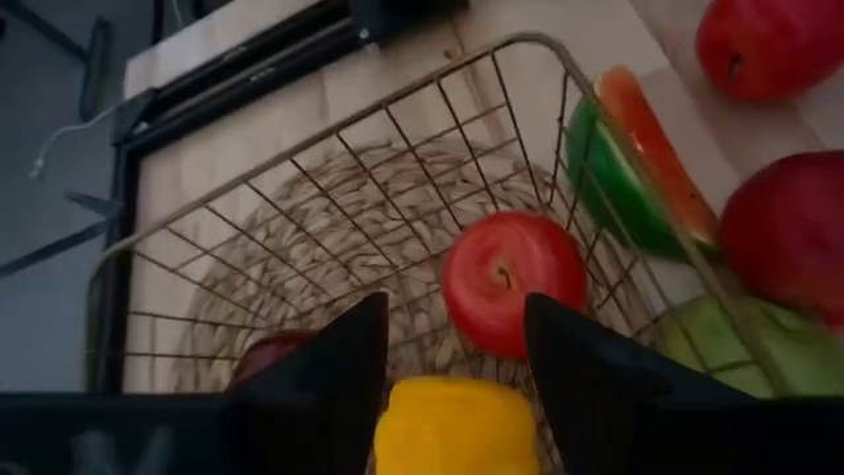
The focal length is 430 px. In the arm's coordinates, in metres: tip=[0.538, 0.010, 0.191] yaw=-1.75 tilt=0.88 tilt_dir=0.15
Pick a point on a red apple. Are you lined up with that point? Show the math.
Red apple: pixel (512, 280)
Going straight down, the gripper lands at: (553, 396)
Gap right in the image ≈ -0.004 m
Gap up in the image ≈ 0.047 m
Image right, in the arm's axes = (cos(yaw), sin(yaw)) = (cos(-1.75), sin(-1.75)) = (-0.178, -0.984)
Image up, in the arm's axes = (-sin(yaw), cos(yaw)) = (0.984, -0.178)
Move = gap right × image right + gap up × image up = -0.004 × (-0.178, -0.984) + 0.047 × (0.984, -0.178) = (0.047, -0.004) m
New position = tip + move = (0.538, 0.010) + (0.047, -0.004) = (0.585, 0.006) m
Distance to move = √(0.047² + (-0.004)²) = 0.047 m
Lined up (within 0.02 m)? 0.047 ≥ 0.02, so no
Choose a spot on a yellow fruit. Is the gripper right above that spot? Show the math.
Yellow fruit: pixel (454, 425)
Going straight down, the gripper lands at: (553, 396)
Gap right in the image ≈ -0.041 m
Gap up in the image ≈ -0.019 m
Image right, in the arm's axes = (cos(yaw), sin(yaw)) = (cos(-1.75), sin(-1.75)) = (-0.178, -0.984)
Image up, in the arm's axes = (-sin(yaw), cos(yaw)) = (0.984, -0.178)
Move = gap right × image right + gap up × image up = -0.041 × (-0.178, -0.984) + (-0.019) × (0.984, -0.178) = (-0.011, 0.044) m
New position = tip + move = (0.538, 0.010) + (-0.011, 0.044) = (0.527, 0.054) m
Distance to move = √((-0.011)² + 0.044²) = 0.045 m
Lined up (within 0.02 m)? 0.045 ≥ 0.02, so no
